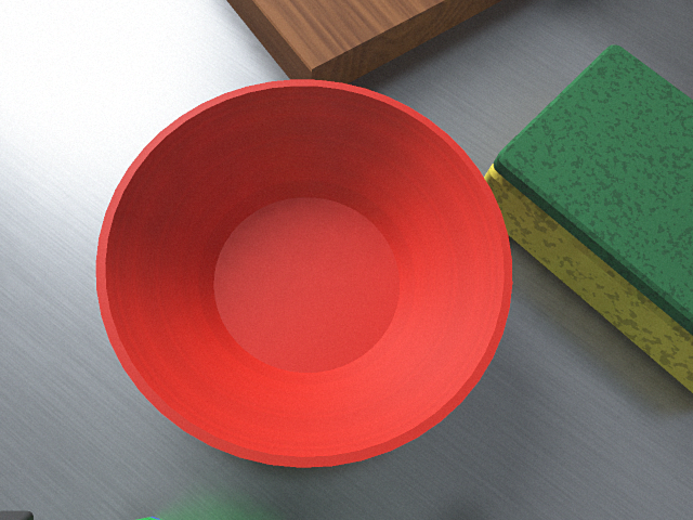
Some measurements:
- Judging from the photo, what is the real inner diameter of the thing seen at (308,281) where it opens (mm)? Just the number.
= 90
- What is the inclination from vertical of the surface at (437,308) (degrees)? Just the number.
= 45
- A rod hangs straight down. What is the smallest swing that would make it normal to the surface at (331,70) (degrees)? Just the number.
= 90
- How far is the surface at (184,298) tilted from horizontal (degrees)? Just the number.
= 45
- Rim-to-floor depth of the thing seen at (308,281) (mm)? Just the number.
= 22
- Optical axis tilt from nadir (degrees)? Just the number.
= 22
